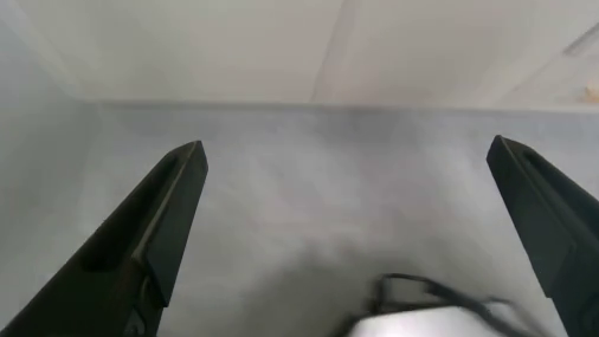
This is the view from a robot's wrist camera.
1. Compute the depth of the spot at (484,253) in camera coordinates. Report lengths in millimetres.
825 mm
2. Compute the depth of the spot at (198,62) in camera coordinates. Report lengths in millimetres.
610 mm
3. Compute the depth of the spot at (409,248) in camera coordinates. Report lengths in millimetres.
806 mm
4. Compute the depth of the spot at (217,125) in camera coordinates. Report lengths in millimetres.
831 mm
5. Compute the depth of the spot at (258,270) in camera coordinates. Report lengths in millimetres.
754 mm
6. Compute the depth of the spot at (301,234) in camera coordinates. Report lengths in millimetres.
786 mm
